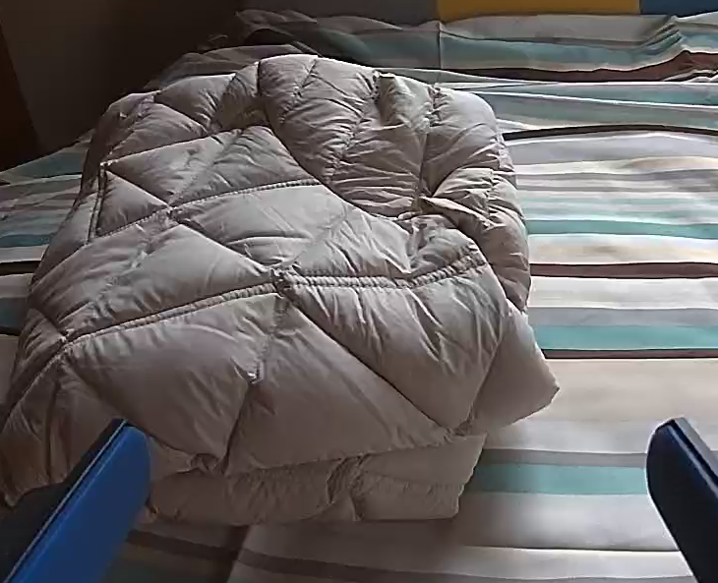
How much greater is the camera distance to pixel (574,407) than to pixel (388,349)? I'd say 54 millimetres.
Pixel (96,258) or pixel (589,126), which one's closer? Pixel (96,258) is closer to the camera.
whats closer to the camera pixel (213,190) or pixel (358,38) Pixel (213,190) is the nearer one.
depth of pixel (705,4) I'd estimate 913 millimetres.
